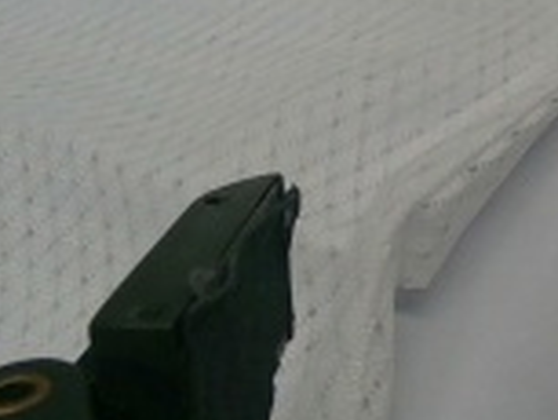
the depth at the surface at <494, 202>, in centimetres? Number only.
17.5
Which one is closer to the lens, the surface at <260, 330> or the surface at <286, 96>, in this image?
surface at <260, 330>
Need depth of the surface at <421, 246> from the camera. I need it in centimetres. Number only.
17.3
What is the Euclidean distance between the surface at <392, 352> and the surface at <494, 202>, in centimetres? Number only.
4.1
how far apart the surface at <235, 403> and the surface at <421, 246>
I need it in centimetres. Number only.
9.7
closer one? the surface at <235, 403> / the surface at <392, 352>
surface at <235, 403>
